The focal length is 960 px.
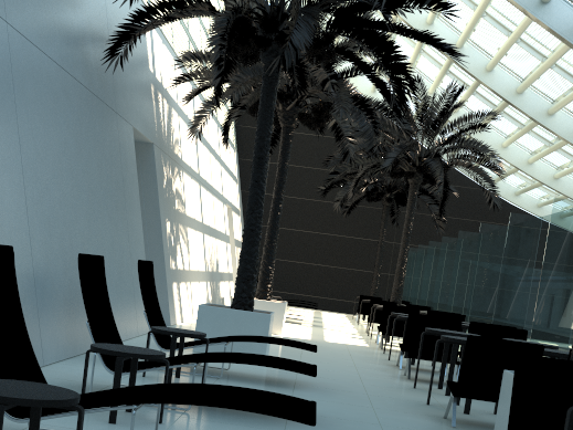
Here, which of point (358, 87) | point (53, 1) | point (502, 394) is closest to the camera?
point (502, 394)

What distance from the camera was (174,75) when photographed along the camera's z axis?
2165 cm

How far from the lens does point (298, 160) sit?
38.5m

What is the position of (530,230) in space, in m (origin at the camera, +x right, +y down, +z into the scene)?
(3.89, 0.28, 15.74)

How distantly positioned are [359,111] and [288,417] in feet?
47.4

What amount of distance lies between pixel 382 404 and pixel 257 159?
4828 mm

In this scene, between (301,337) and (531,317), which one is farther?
(301,337)

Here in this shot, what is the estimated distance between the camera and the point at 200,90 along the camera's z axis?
793 inches

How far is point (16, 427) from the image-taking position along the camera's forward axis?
6010 mm

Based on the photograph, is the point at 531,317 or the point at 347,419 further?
the point at 531,317

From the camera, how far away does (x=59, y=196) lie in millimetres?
10602

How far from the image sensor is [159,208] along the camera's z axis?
17.6 metres

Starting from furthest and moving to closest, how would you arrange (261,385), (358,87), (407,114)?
(358,87), (407,114), (261,385)

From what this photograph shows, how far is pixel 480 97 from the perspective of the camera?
28.8 metres

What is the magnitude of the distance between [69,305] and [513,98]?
1764cm

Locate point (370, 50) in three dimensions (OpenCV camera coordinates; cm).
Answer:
(111, -216, 1359)

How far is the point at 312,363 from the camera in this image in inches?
541

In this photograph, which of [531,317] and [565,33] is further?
[565,33]

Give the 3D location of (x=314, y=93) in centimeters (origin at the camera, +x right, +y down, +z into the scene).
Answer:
(52, -229, 1933)

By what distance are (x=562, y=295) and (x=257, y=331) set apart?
13.3 feet

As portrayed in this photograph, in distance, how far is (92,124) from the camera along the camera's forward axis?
1271cm

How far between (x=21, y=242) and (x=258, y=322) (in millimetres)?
4648

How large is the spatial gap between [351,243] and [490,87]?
13.5m
